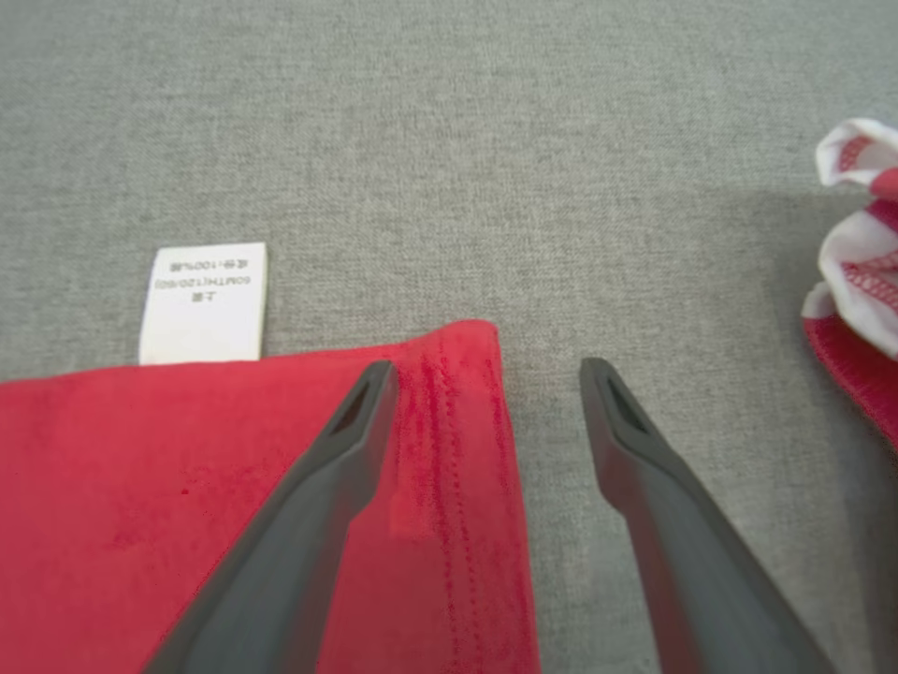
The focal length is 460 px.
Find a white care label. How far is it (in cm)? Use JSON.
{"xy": [205, 300], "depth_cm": 11.3}
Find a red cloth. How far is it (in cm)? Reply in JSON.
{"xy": [72, 488], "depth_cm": 9.6}
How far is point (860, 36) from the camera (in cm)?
17.3
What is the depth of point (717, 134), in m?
0.15
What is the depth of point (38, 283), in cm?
11.1
